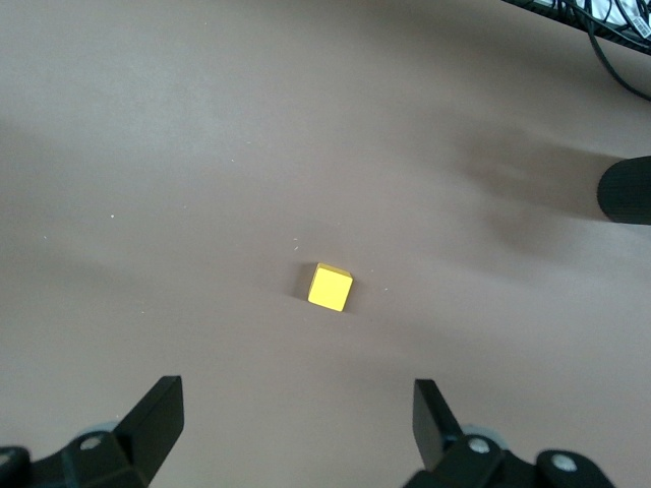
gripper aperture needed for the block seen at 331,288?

5.5 centimeters

